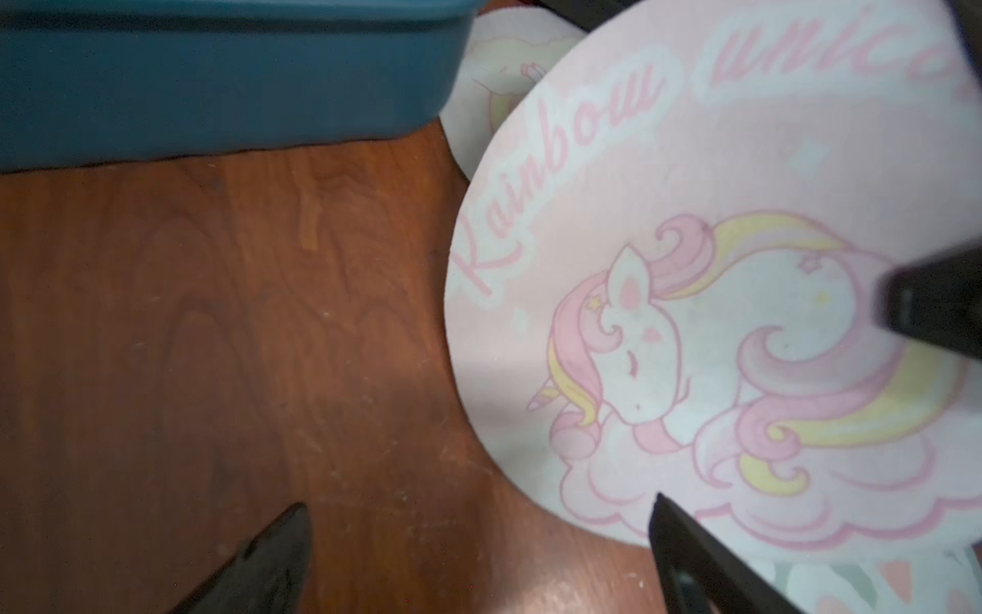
Am I supposed to move up or down in my camera frame to point at the pink lettered coaster at pixel (741, 154)?
Move the hand up.
How much left-right adjustment before the fingers are lined up with the pink lettered coaster at pixel (741, 154)? A rough figure will do.
10 centimeters right, approximately.
How far forward of the tool tip is the pink lettered coaster at pixel (741, 154), along the tool axis? A rough figure will do.
Something like 8 centimeters.
